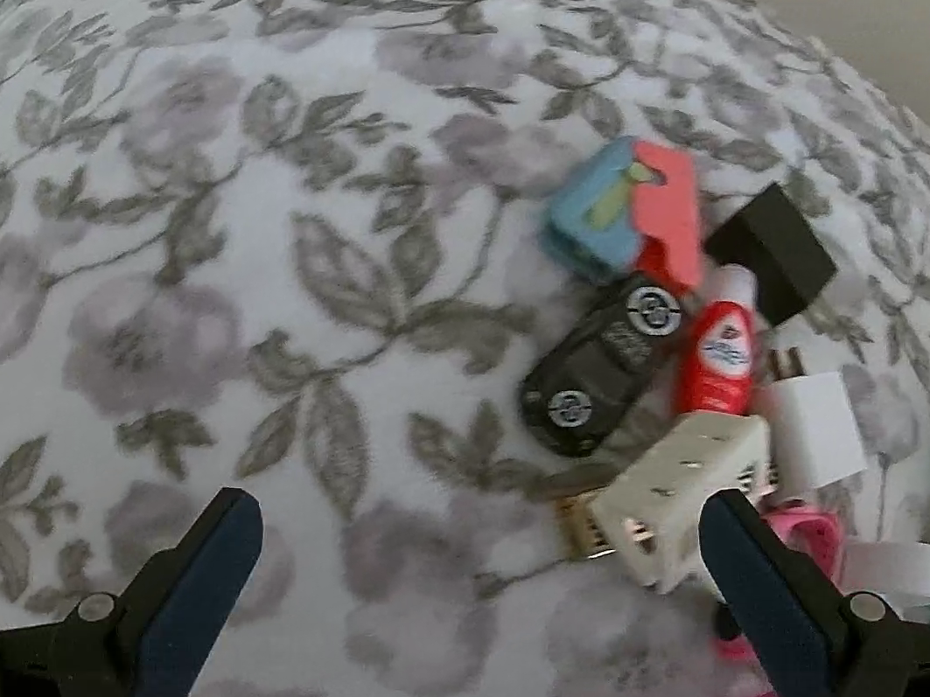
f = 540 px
In this image, would the black toy car be right or left of the red bottle?
a. right
b. left
Answer: b. left
Is the black toy car more than 5.4 centimetres wide from edge to edge?
a. No
b. Yes
Answer: a. No
